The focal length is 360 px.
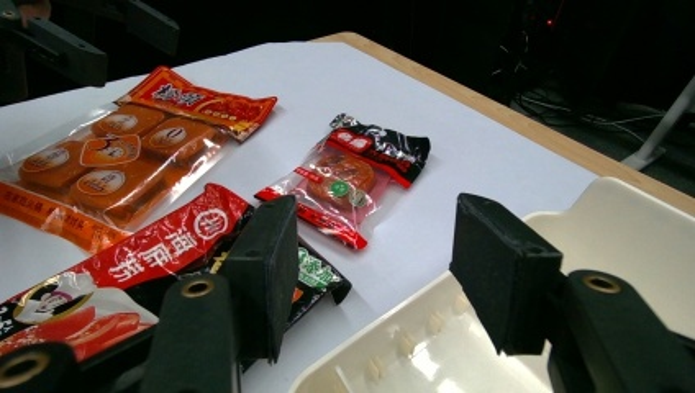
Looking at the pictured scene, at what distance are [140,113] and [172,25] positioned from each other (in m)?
0.175

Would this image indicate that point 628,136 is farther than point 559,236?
Yes

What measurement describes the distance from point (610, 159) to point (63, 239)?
1.806ft

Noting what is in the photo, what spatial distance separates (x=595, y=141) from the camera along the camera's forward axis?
1552 millimetres

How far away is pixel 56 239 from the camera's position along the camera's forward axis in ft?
0.957

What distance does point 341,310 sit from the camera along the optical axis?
25.0 cm

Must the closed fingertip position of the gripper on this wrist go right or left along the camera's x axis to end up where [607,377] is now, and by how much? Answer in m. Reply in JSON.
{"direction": "right", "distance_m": 0.028}

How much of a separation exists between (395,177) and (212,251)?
175 millimetres

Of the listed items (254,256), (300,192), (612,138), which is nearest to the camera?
(254,256)

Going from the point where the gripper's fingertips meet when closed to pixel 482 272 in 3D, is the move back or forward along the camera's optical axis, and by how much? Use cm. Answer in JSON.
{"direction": "back", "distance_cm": 3.0}

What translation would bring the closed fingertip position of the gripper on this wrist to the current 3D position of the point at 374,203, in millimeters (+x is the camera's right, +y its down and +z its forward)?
(16, 0, 206)

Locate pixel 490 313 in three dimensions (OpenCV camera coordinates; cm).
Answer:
(3.2, 2.6, 8.0)

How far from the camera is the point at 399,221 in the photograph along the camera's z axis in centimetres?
31.1

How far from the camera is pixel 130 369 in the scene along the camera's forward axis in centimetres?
6.3

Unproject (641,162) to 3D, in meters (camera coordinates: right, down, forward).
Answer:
(1.161, -0.133, 1.393)

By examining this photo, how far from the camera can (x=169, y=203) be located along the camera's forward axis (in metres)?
0.324

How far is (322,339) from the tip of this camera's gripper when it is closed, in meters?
0.153

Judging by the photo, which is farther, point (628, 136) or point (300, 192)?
point (628, 136)

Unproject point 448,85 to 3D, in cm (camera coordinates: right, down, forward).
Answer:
(14.7, -16.1, 51.6)

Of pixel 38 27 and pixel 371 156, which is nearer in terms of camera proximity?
pixel 38 27

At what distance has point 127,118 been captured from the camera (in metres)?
0.389

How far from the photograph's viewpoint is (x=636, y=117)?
1667 mm

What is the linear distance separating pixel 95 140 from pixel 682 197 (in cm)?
59.6

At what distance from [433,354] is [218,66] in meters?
0.489

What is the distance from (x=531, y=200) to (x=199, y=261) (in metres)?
0.294

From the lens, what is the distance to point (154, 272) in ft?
0.816

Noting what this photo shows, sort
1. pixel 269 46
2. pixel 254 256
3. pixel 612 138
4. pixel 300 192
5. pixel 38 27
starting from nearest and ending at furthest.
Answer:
pixel 254 256
pixel 38 27
pixel 300 192
pixel 269 46
pixel 612 138
